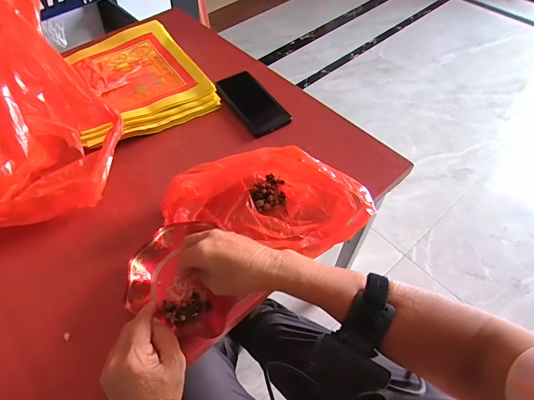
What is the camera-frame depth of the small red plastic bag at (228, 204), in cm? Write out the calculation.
Opposite edges: (174, 177), (369, 221)
Real size parallel to the image plane ~ 27.2 cm
Apparent size = sqrt((369 - 174)**2 + (221 - 177)**2) = 200 px
Focal length ~ 320 px
Depth = focal length * real size / apparent size = 320 * 27.2 / 200 = 43.5 cm
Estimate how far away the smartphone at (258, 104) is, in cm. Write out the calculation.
Opposite edges: (230, 76), (276, 130)
Real size parallel to the image plane ~ 12.7 cm
Apparent size = sqrt((276 - 230)**2 + (130 - 76)**2) = 71 px
Depth = focal length * real size / apparent size = 320 * 12.7 / 71 = 57.2 cm
